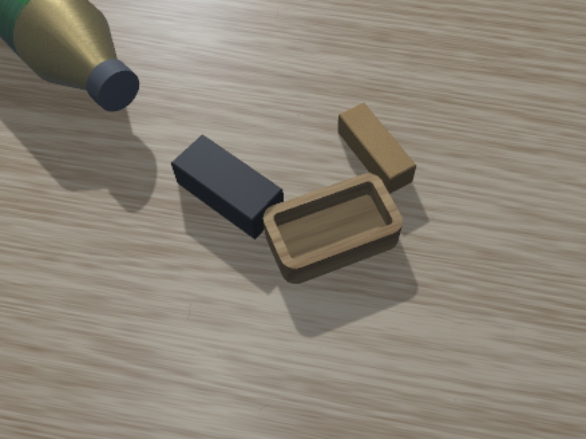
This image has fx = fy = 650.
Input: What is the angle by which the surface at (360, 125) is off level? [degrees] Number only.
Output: 1
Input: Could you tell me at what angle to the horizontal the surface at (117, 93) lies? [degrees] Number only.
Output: 90
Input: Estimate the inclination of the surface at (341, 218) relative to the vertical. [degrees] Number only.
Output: 90
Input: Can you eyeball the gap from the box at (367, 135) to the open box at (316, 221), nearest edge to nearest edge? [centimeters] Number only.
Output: 0.6
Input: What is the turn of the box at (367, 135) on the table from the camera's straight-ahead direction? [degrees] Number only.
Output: 28
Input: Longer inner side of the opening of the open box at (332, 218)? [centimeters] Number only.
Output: 6.4
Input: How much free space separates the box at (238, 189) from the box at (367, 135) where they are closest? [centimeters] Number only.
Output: 6.0
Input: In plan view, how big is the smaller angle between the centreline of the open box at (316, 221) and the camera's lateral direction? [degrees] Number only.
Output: 22
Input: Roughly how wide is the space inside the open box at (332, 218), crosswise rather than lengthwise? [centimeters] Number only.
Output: 3.2
